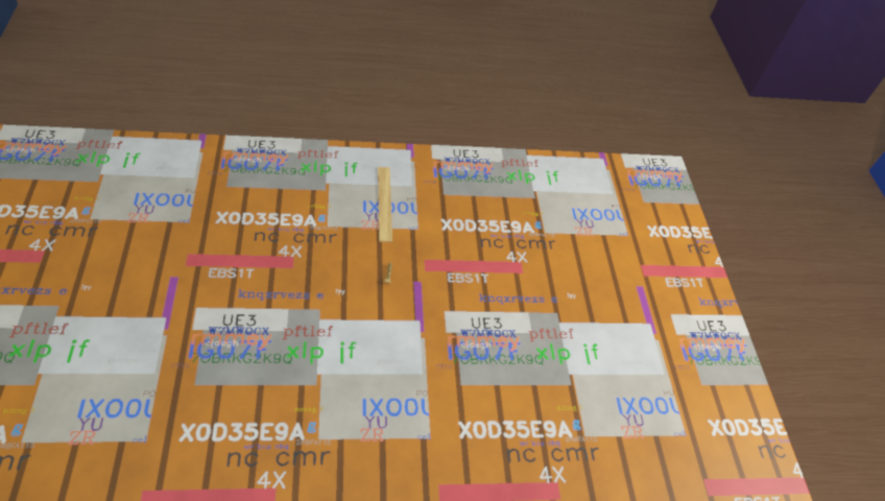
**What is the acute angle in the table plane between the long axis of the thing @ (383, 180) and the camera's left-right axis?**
86 deg.

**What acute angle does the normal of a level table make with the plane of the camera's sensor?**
51 deg.

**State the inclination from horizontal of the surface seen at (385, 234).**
1 deg.

